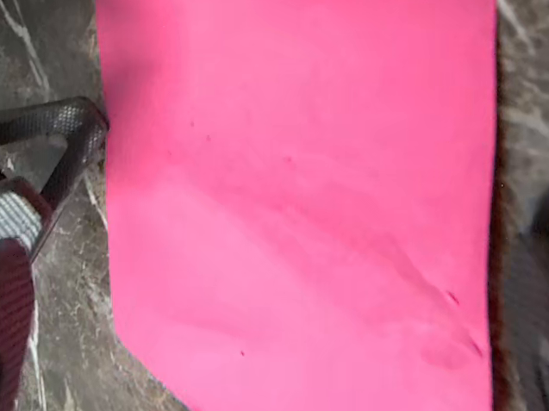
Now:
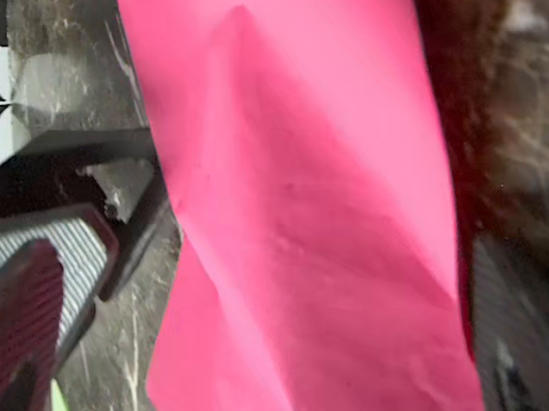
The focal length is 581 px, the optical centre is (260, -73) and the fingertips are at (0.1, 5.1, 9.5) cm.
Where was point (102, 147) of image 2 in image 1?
[8, 125]
